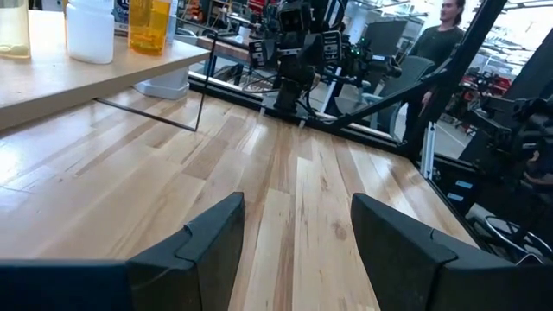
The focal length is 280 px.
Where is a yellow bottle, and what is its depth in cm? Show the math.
Position in the image: (144, 30)
Opposite edges: (129, 27), (166, 27)
Size in pixels = 166 - 129 = 37 px
Real size: about 3.9 cm
Distance from the camera = focal length * real size / size in pixels = 280 * 3.9 / 37 = 29.5 cm
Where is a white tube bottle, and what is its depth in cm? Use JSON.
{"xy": [91, 22], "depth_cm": 22.1}
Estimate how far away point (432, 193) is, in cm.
59.1
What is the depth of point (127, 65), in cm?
26.2
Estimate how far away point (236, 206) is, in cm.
9.1
